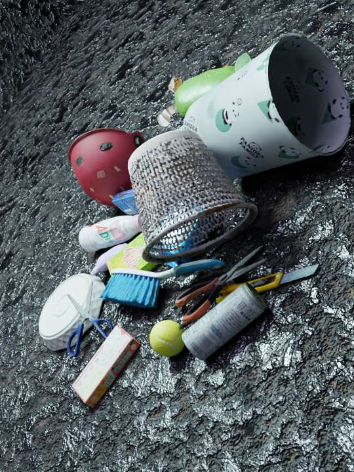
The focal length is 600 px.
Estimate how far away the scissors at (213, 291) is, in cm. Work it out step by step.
Opposite edges: (174, 305), (262, 247)
True size parallel to the image plane ≈ 19.2 cm
Size in pixels = √((262 − 174)² + (305 − 247)²) = 105 px
Depth = focal length × true size ÷ size in pixels = 600 × 19.2 ÷ 105 = 109.7 cm
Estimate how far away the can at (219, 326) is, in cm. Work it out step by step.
Opposite edges: (189, 351), (259, 294)
True size parallel to the image plane ≈ 15.2 cm
Size in pixels = √((259 − 189)² + (351 − 294)²) = 90 px
Depth = focal length × true size ÷ size in pixels = 600 × 15.2 ÷ 90 = 101.3 cm
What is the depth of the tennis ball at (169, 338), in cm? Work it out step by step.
Opposite edges: (166, 319), (166, 356)
True size parallel to the image plane ≈ 6.6 cm
Size in pixels = 356 − 319 = 37 px
Depth = focal length × true size ÷ size in pixels = 600 × 6.6 ÷ 37 = 107.0 cm
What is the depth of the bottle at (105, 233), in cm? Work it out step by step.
Opposite edges: (79, 242), (139, 223)
True size parallel to the image plane ≈ 15.5 cm
Size in pixels = √((139 − 79)² + (242 − 223)²) = 63 px
Depth = focal length × true size ÷ size in pixels = 600 × 15.5 ÷ 63 = 147.6 cm
